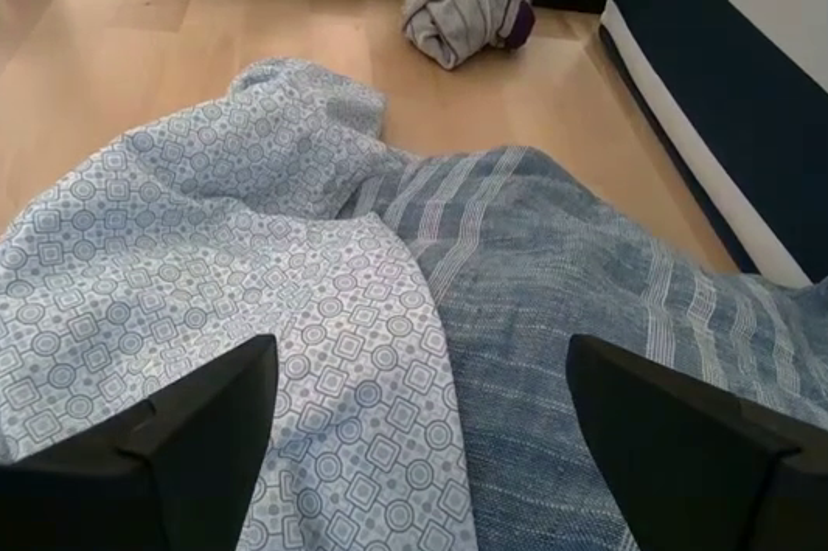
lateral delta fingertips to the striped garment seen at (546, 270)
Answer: Right 4.2 cm
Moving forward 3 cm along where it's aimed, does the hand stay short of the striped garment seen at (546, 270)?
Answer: Yes
